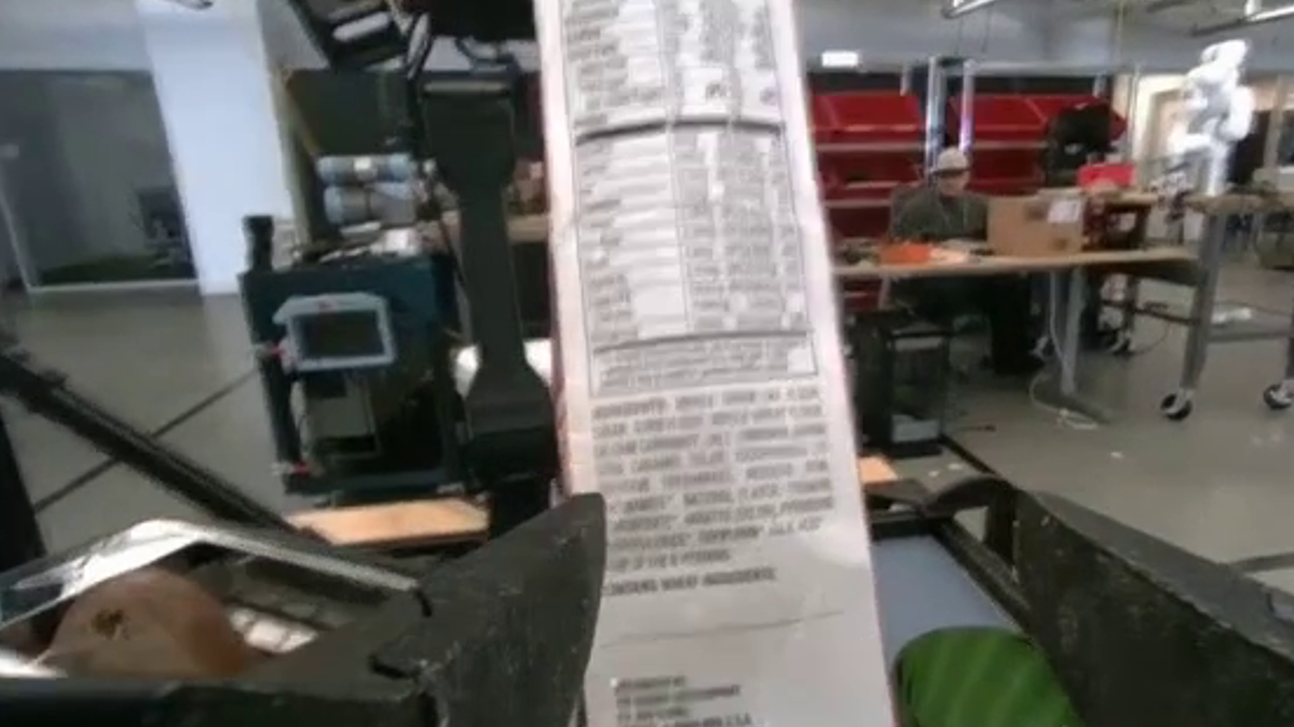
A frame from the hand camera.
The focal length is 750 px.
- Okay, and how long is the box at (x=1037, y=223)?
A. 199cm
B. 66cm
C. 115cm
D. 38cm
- D
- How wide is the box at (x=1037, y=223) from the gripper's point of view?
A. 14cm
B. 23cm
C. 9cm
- B
